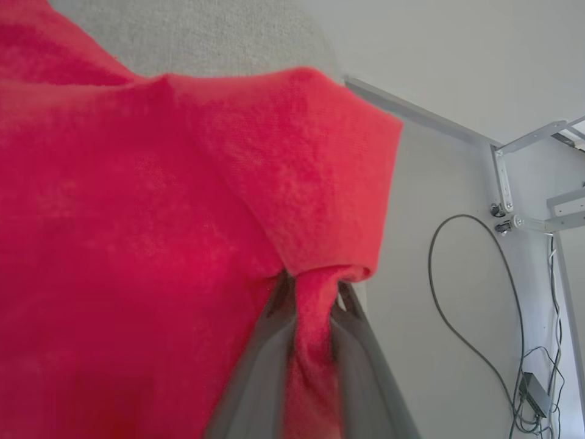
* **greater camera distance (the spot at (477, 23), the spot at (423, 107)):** The spot at (423, 107)
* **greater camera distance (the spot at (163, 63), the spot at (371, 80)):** The spot at (371, 80)
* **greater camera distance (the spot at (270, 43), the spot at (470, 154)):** The spot at (470, 154)
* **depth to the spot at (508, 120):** 72.8 cm
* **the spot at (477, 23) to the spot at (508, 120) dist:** 33.2 cm
